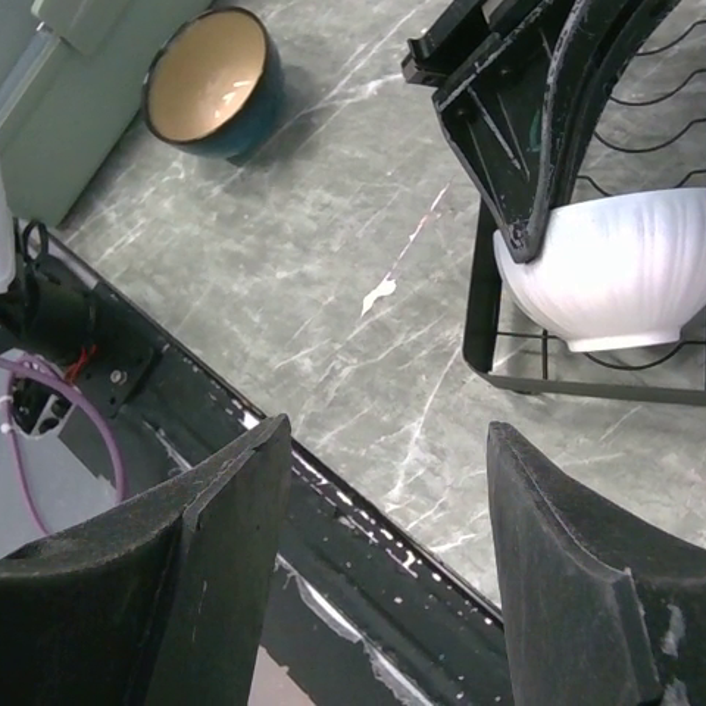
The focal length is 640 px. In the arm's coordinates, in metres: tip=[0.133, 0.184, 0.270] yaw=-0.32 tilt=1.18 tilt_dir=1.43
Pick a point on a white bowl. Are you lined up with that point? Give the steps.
White bowl: pixel (625, 275)
Spot straight below the gripper: (578, 491)
Offset right in the picture ≈ 0.046 m
Offset up in the picture ≈ 0.083 m
Picture right, in the arm's axes = (cos(yaw), sin(yaw)) = (cos(-0.32), sin(-0.32)) = (0.949, -0.315)
Picture up, in the arm's axes = (-sin(yaw), cos(yaw)) = (0.315, 0.949)
Move = offset right × picture right + offset up × picture up = 0.046 × (0.949, -0.315) + 0.083 × (0.315, 0.949) = (0.070, 0.064) m
Target = tip + move = (0.133, 0.184) + (0.070, 0.064) = (0.203, 0.248) m
Length of the move = √(0.070² + 0.064²) = 0.095 m
Lined up (within 0.02 m)? 0.095 ≥ 0.02, so no
